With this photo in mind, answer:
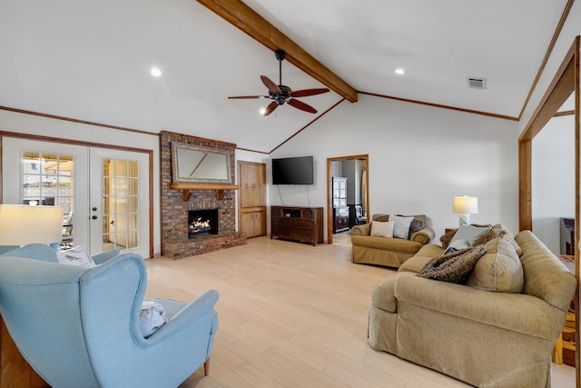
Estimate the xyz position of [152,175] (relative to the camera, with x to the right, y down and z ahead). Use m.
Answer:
(-2.77, -0.36, 5.22)

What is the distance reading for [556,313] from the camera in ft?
4.98

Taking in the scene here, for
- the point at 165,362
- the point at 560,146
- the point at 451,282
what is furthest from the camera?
the point at 560,146

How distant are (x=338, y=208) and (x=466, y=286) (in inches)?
245

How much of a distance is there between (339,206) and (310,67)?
4914 millimetres

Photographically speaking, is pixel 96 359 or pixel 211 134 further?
pixel 211 134

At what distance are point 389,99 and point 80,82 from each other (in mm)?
5315

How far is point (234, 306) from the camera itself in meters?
2.99

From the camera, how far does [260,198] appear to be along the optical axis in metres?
7.59

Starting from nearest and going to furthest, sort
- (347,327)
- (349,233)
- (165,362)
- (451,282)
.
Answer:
(165,362), (451,282), (347,327), (349,233)

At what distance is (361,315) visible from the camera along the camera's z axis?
274cm

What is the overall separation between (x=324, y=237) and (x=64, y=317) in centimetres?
581

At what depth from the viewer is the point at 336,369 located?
193 cm

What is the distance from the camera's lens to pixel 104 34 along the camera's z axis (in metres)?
3.04

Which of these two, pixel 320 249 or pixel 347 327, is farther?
pixel 320 249

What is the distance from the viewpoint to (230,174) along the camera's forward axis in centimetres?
652

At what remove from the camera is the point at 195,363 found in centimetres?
166

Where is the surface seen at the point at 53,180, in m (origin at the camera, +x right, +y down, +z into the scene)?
(-3.72, -0.21, 4.08)

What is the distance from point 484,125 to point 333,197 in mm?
3690

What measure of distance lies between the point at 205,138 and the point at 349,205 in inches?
208

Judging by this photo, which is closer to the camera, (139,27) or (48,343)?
(48,343)

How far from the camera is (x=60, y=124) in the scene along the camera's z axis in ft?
13.6

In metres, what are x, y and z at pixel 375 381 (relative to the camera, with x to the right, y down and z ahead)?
(0.59, 1.30, 1.81)
